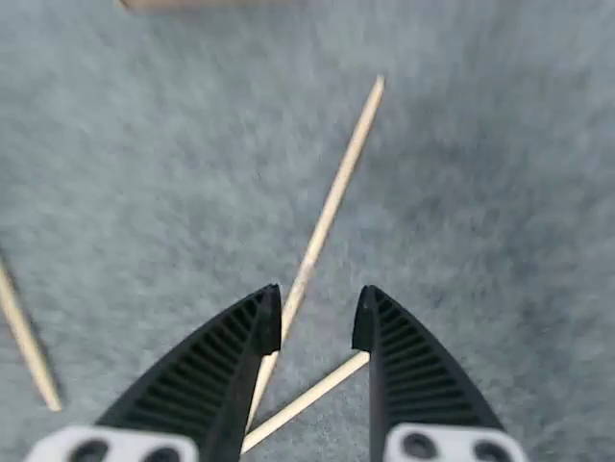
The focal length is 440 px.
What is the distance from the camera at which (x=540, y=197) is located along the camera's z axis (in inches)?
7.62

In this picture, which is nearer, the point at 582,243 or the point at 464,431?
the point at 464,431

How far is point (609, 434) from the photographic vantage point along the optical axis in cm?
18.3

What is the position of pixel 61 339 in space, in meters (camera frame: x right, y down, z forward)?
(-0.124, 0.057, 0.224)

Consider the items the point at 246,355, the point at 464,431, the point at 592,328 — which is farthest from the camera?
the point at 592,328

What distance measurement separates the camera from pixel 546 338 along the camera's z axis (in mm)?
192

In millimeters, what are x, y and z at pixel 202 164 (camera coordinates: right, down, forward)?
(-50, -31, 216)

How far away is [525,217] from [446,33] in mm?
92

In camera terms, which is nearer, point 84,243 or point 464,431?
point 464,431

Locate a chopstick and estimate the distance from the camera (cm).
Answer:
[337,178], 20.5 cm

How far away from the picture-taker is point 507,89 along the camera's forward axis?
198mm

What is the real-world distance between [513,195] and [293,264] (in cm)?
10.4

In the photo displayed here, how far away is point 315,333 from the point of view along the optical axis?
204 millimetres

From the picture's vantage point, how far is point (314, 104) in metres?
0.209

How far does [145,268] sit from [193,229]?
31 millimetres

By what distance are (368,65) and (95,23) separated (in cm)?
14.6

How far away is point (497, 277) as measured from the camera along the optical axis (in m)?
0.197

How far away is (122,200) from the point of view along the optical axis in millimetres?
222
